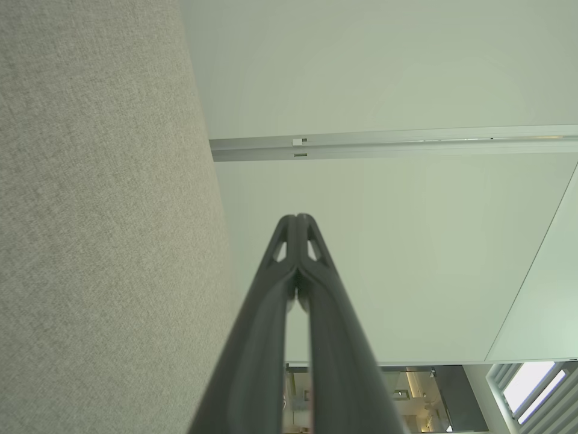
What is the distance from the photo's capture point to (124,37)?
0.219 meters

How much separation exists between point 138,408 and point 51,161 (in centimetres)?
20.2

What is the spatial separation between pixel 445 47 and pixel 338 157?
34.0 cm

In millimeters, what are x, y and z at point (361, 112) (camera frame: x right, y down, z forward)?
(180, -259, 712)

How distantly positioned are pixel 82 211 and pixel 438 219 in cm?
92.1

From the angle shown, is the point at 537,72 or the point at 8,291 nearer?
the point at 8,291

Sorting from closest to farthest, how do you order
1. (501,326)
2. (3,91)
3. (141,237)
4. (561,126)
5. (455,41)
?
(3,91), (141,237), (455,41), (561,126), (501,326)

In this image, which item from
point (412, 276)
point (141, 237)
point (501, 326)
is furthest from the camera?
point (501, 326)

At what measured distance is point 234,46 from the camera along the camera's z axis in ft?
2.069

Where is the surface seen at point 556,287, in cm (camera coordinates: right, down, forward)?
(98.4, 26.1, 105.1)

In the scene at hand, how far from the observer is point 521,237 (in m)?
0.925

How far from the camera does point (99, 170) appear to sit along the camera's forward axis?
0.636ft

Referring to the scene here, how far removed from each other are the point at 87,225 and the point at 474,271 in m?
1.139

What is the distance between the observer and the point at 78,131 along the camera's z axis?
0.176 metres

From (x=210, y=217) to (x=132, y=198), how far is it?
18.1 cm

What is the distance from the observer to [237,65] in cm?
65.2

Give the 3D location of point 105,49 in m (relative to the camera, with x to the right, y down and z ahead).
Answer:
(-0.129, -0.118, 0.198)

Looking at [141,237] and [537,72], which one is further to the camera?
[537,72]

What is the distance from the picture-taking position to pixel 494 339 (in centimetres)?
120.9

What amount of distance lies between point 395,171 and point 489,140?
0.246 metres

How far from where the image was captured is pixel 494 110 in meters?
0.706

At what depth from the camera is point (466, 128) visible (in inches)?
28.87

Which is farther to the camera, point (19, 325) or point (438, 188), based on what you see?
point (438, 188)
